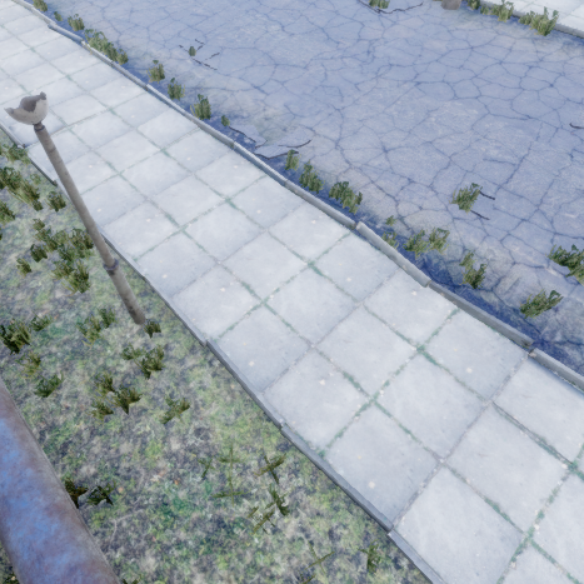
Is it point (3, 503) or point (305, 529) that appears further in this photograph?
point (305, 529)

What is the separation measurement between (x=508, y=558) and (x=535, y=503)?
69cm

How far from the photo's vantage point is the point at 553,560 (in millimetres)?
4371

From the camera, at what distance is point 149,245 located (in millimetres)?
6361

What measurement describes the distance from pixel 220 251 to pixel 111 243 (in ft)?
5.78

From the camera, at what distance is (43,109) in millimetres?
2833

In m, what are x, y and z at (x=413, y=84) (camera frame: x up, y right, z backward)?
(4.66, 2.65, -9.32)

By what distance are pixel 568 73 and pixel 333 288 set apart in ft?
27.0

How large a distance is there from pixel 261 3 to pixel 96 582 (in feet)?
45.0

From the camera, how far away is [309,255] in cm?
642

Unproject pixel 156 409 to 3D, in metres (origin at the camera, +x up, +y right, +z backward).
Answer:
(-1.48, -1.73, -4.90)

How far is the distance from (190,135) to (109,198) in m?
2.23

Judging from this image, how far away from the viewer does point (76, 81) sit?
9026 millimetres

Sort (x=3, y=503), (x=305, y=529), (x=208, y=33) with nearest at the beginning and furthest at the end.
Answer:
1. (x=3, y=503)
2. (x=305, y=529)
3. (x=208, y=33)

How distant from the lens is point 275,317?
575cm

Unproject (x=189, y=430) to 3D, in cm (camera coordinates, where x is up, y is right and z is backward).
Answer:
(-170, -128, -479)

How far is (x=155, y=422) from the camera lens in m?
4.81

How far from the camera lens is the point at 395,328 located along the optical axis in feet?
18.9

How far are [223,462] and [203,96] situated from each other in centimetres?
703

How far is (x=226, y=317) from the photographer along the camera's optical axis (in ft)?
18.7

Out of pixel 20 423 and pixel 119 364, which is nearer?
pixel 20 423

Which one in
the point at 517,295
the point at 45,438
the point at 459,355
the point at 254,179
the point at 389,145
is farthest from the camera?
the point at 389,145

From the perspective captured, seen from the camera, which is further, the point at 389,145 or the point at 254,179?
the point at 389,145
